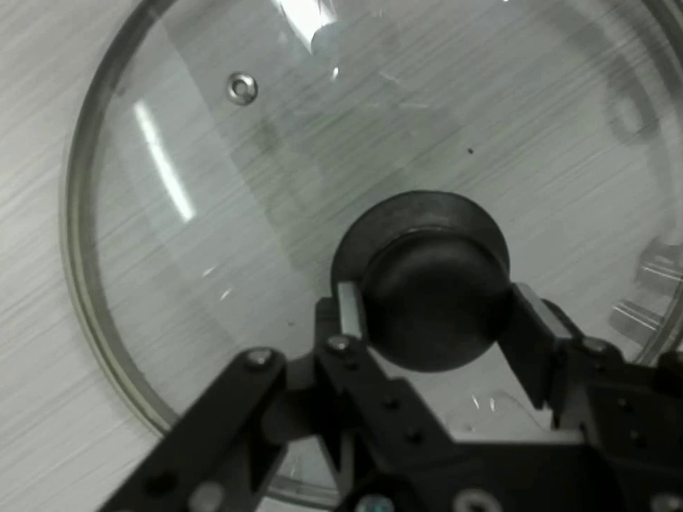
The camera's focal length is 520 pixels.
> Pixel (277, 242) to pixel (331, 333), how far, in centimeters?
That's roughly 8.1 cm.
> Give an estimate of the distance between pixel (551, 131) and pixel (541, 199). [centimeters]
It comes to 2.8 cm.
> How far back from the lens is pixel (331, 333), in centimeters?
14.1 cm.
> pixel (216, 288) or pixel (93, 100) nearer to camera
Pixel (93, 100).
> Tell me the distance from the viewpoint to pixel (18, 227). [centimeters]
It's 20.5 cm away.
